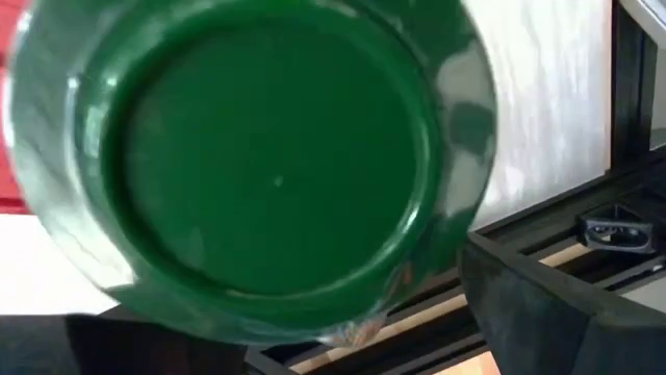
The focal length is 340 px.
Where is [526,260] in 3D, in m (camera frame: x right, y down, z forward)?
(0.047, 0.017, 0.083)

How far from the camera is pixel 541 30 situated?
0.14 m

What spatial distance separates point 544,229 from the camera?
0.17 metres

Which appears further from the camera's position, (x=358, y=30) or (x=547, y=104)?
(x=547, y=104)

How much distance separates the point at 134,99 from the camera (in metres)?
0.05

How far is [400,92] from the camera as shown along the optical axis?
56 millimetres

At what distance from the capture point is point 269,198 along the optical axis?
0.182 ft

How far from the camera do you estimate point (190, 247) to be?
5.5 cm

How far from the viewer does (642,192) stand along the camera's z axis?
17.1 centimetres

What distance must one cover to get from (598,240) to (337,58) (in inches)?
7.00

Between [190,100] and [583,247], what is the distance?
0.21m

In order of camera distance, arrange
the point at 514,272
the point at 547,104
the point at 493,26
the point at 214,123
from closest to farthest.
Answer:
the point at 214,123 → the point at 514,272 → the point at 493,26 → the point at 547,104

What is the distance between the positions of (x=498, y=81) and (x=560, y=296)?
11.5 cm

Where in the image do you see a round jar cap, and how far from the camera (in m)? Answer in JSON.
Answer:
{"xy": [261, 177], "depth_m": 0.055}

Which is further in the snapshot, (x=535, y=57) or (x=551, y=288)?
(x=535, y=57)

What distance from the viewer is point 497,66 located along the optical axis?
0.15 metres

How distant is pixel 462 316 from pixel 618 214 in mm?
98

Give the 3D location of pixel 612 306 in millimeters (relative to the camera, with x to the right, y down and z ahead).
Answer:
(50, 21, 60)
